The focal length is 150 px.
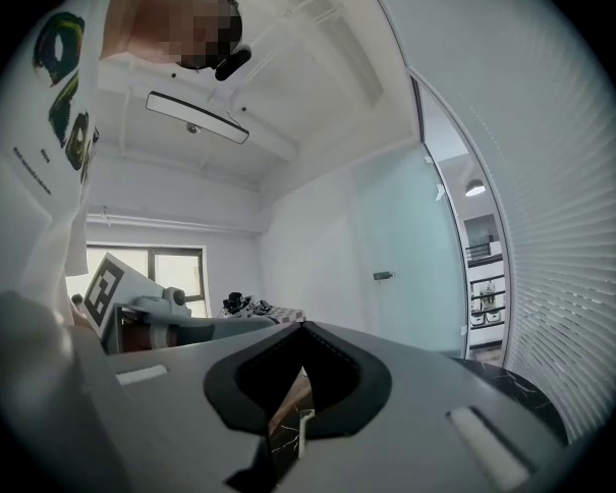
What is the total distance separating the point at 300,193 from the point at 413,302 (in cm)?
207.5

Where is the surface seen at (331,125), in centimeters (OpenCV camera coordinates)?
(37.5, -190.5, 204.0)

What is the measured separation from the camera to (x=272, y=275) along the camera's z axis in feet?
8.516

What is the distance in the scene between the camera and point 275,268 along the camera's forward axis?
255.8 centimetres

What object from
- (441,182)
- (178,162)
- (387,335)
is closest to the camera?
(441,182)

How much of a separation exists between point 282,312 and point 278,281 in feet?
3.364

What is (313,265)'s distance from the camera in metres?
2.085

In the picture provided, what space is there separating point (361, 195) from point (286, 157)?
1.589 meters

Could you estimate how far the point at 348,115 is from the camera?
6.075 ft

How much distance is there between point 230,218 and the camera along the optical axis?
257.3 centimetres

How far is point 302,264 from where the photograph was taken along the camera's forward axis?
7.195 feet

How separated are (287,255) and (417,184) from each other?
1.964 meters

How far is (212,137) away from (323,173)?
1.872 m

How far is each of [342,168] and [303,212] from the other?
2.709 ft

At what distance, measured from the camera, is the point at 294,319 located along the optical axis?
4.489 feet

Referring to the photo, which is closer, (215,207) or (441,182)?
(441,182)

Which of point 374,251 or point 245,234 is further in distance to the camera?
point 245,234

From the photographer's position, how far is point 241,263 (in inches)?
105.57

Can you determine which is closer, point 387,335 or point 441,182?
point 441,182

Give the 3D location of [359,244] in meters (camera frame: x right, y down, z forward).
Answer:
(0.589, -0.017, 1.689)

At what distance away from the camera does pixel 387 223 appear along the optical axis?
1.507 metres

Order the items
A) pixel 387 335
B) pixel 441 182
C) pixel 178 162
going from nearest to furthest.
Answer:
pixel 441 182, pixel 387 335, pixel 178 162

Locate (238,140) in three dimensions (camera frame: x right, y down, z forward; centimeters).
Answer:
(-84.4, -130.5, 155.8)
